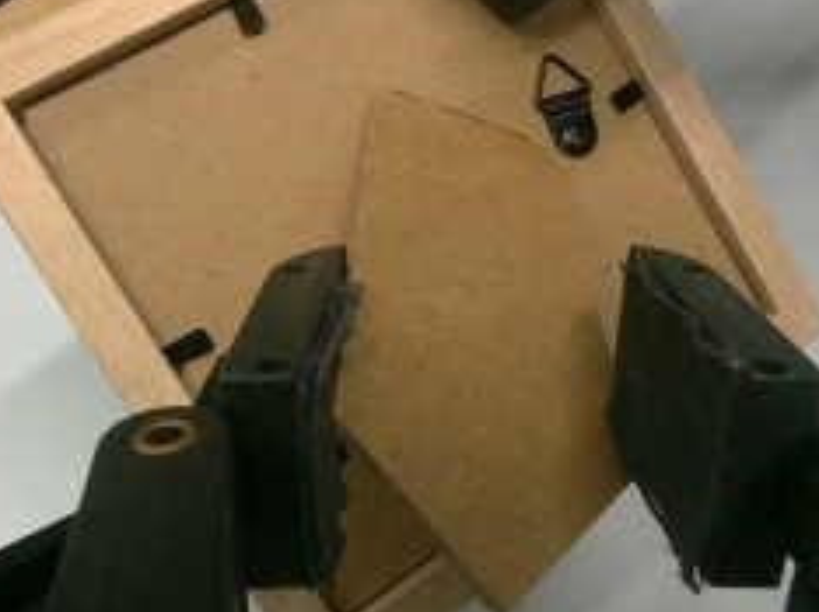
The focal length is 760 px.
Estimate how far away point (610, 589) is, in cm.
15.1
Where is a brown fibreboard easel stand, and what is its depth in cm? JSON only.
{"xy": [470, 393], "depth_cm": 8.9}
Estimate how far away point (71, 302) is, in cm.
10.3
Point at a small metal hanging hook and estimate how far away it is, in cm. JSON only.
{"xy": [568, 92], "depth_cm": 14.1}
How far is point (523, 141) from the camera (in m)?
0.134
